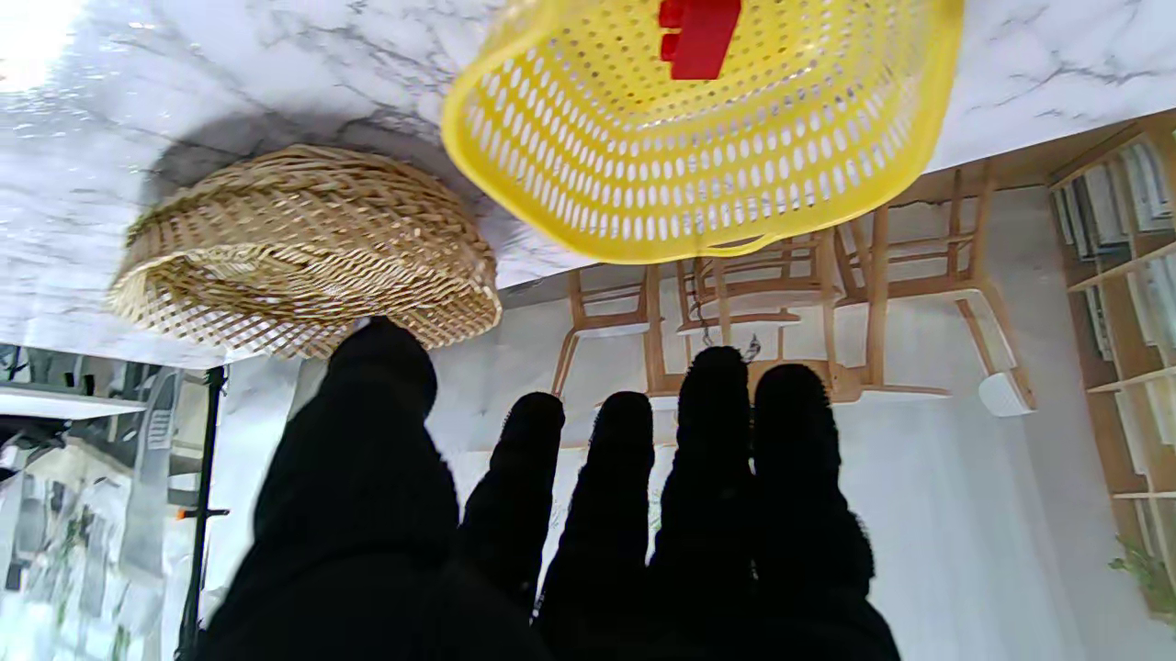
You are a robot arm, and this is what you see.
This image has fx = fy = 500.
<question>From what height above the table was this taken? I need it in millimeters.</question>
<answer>roughly 186 millimeters</answer>
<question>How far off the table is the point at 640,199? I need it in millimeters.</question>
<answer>roughly 39 millimeters</answer>
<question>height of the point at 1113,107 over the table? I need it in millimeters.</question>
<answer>roughly 0 millimeters</answer>
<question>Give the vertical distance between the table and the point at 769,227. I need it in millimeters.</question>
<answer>roughly 66 millimeters</answer>
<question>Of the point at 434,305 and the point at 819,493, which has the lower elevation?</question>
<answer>the point at 434,305</answer>
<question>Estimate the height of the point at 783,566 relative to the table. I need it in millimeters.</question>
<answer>roughly 204 millimeters</answer>
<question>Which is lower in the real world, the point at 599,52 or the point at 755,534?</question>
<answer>the point at 599,52</answer>
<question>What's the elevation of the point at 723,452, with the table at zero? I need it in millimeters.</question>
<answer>roughly 181 millimeters</answer>
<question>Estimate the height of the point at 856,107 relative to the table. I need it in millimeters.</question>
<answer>roughly 31 millimeters</answer>
